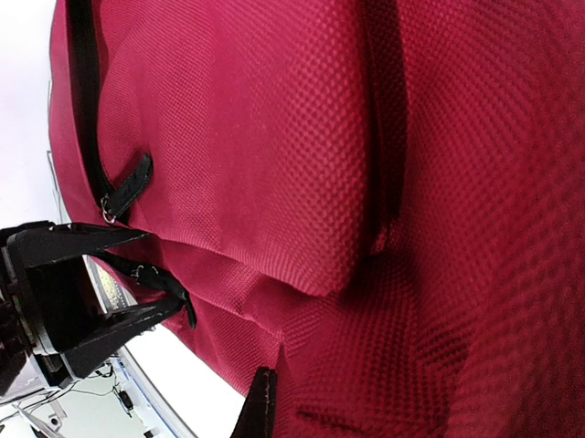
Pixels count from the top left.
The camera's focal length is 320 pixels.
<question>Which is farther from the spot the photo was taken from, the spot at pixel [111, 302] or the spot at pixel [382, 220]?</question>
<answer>The spot at pixel [111, 302]</answer>
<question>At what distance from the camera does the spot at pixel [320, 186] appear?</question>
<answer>Approximately 2.8in</answer>
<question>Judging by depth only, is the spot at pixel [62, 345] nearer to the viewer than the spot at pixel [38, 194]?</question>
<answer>Yep</answer>
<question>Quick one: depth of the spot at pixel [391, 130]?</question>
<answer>Approximately 2.7in</answer>
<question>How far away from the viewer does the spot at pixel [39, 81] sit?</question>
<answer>Approximately 22.0in</answer>
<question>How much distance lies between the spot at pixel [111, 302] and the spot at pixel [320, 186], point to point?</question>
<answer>Approximately 16.1in</answer>
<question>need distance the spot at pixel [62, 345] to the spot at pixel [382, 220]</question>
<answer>Approximately 6.8in</answer>
